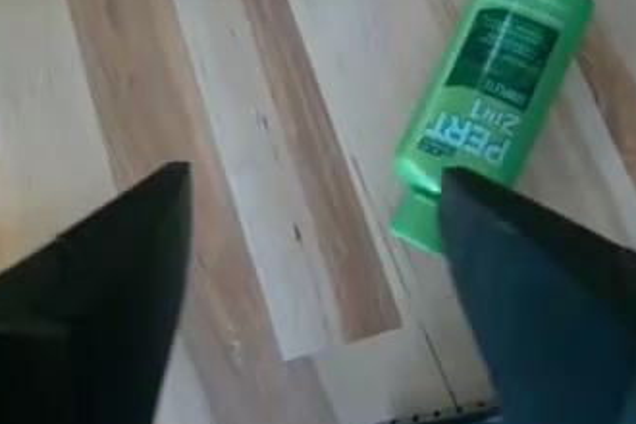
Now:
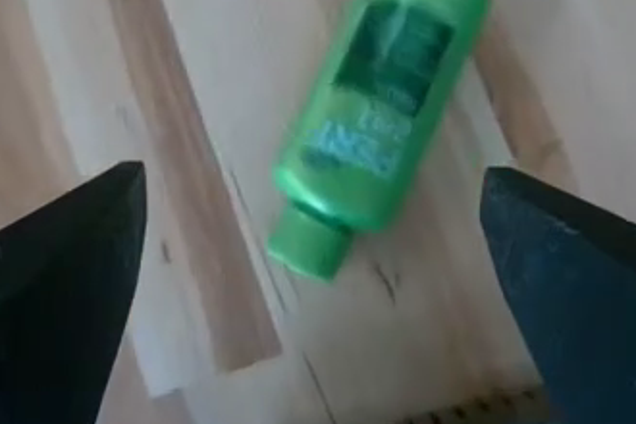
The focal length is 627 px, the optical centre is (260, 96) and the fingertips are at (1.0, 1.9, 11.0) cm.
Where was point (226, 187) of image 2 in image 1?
[350, 176]
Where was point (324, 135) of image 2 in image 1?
[439, 126]
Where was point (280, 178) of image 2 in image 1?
[400, 166]
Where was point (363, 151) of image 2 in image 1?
[475, 139]
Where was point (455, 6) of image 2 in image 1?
[560, 12]
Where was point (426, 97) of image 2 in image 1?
[534, 93]
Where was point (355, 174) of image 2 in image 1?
[468, 160]
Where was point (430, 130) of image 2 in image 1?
[539, 123]
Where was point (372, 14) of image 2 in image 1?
[482, 21]
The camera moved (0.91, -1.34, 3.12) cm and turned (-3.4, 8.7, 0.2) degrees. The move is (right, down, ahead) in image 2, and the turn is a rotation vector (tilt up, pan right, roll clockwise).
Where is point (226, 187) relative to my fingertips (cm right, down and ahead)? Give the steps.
Match in image 1: (350, 176)
Lens distortion: small
Corrected for the turn = (350, 176) rotated by (3.4, -8.7, -0.2) degrees = (254, 138)
Disparity in y = 138 - 187 = -49 px
Pixels from centre = 138 - 96 = 42 px
Depth = (focal length × move down - pixels from centre × move ahead) / disparity = (627 × (-1.34) - 42 × 3.12) / (-49) = (-840.18 - 131.04) / (-49) = -971.22 / (-49) = 19.8 cm
Right of the camera = (x - centre x) × depth / focal length = (226 - 260) × 19.8 / 627 = -1.1 cm
Down from the camera = (y - centre y) × depth / focal length = (187 - 96) × 19.8 / 627 = 2.9 cm
From the fingertips = (right, down, depth) - fingertips = (-1.1, 2.9, 19.8) - (1.0, 1.9, 11.0) = (-2.1, 1.0, 8.8) cm
Is that point where the fingertips would close? no
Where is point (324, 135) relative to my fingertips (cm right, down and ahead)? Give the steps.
Match in image 1: (439, 126)
Lens distortion: small
Corrected for the turn = (439, 126) rotated by (3.4, -8.7, -0.2) degrees = (339, 88)
Disparity in y = 88 - 135 = -47 px
Pixels from centre = 88 - 96 = -8 px
Depth = (focal length × move down - pixels from centre × move ahead) / disparity = (627 × (-1.34) - (-8) × 3.12) / (-47) = (-840.18 - (-24.96)) / (-47) = -815.22 / (-47) = 17.3 cm
Right of the camera = (x - centre x) × depth / focal length = (324 - 260) × 17.3 / 627 = 1.8 cm
Down from the camera = (y - centre y) × depth / focal length = (135 - 96) × 17.3 / 627 = 1.1 cm
From the fingertips = (right, down, depth) - fingertips = (1.8, 1.1, 17.3) - (1.0, 1.9, 11.0) = (0.8, -0.8, 6.3) cm
Is that point where the fingertips would close? no
